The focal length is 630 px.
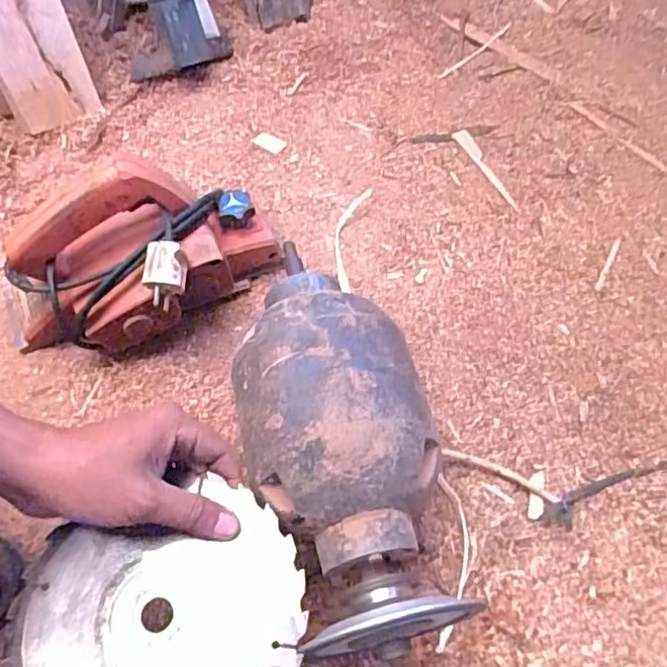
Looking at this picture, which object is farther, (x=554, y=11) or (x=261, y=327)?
(x=554, y=11)

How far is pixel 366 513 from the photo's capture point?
0.400m

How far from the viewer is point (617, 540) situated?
0.556m

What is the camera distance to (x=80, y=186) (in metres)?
0.553

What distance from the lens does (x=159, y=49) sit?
937 millimetres

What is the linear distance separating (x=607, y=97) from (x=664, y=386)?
1.635 ft

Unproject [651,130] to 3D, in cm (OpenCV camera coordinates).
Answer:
(45.1, -28.8, 89.7)

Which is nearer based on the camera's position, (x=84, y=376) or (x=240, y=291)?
(x=84, y=376)

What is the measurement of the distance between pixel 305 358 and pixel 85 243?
310 mm

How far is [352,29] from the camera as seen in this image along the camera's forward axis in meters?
0.992

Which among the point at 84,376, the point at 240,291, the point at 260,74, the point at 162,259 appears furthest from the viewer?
the point at 260,74

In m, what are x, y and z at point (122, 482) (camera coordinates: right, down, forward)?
(-0.121, 0.086, 0.365)

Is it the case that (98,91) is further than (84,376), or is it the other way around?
(98,91)

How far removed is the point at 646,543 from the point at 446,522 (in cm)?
17.5

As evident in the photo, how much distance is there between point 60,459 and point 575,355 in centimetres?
50.7

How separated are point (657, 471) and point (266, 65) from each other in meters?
0.751

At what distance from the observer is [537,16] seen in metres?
1.058

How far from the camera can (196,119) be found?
885mm

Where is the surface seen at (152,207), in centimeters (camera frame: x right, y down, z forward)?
(-17.3, -12.0, 60.8)

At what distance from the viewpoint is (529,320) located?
2.251 ft

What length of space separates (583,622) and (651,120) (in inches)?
28.19

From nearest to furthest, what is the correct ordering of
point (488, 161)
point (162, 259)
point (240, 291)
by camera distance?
point (162, 259), point (240, 291), point (488, 161)

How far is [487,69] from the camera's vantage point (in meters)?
0.967
